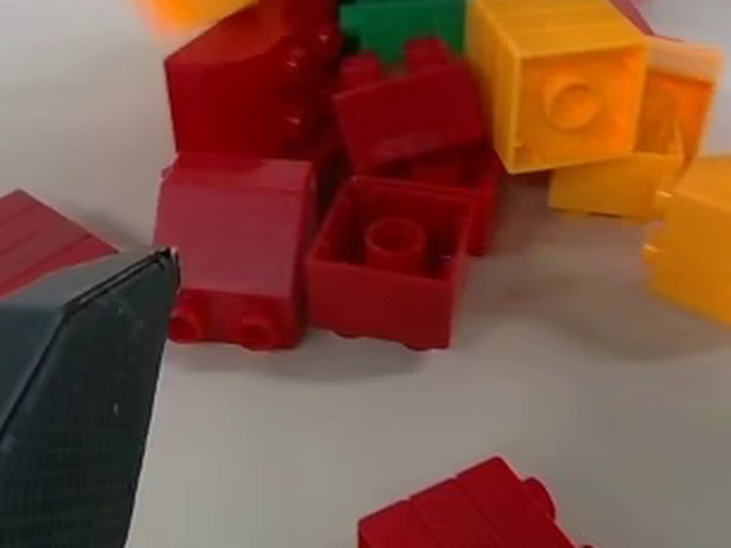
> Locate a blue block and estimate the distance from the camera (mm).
Blue block not found.
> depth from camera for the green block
217 millimeters.
